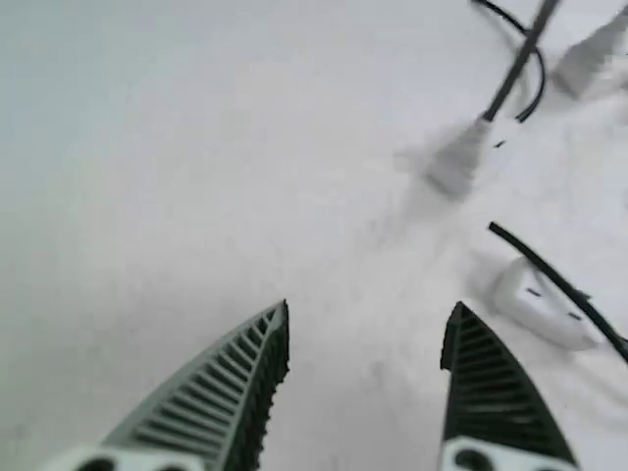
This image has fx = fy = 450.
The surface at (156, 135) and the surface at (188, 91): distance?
0.030 meters
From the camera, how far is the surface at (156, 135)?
0.235 meters
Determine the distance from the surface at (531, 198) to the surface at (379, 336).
0.104 meters
